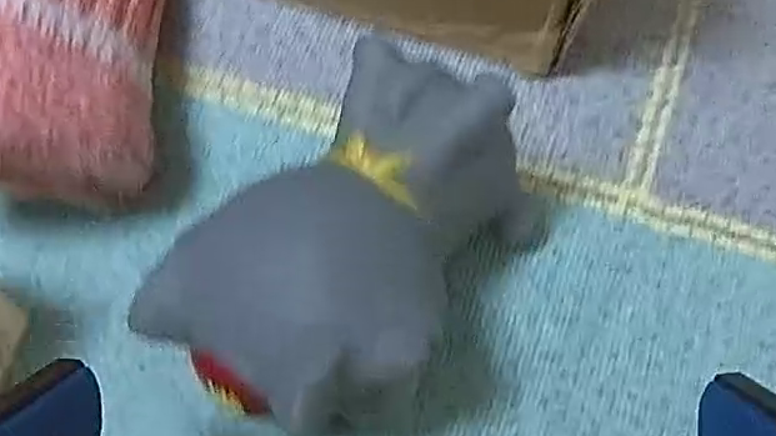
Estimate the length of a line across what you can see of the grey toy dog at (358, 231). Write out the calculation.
Physical size ≈ 7.1 cm
Endpoints: (234, 385), (485, 75)
Apparent size = √((485 - 234)² + (385 - 75)²) = 399 px
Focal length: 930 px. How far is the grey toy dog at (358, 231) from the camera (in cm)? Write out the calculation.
Depth = focal length · physical size / apparent size = 930 · 7.1 / 399 = 16.5 cm
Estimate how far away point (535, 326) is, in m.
0.19
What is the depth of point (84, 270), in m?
0.20
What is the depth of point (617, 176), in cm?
20.7
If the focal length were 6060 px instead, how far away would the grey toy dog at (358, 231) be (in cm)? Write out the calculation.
Depth = focal length · physical size / apparent size = 6060 · 7.1 / 399 = 107.8 cm
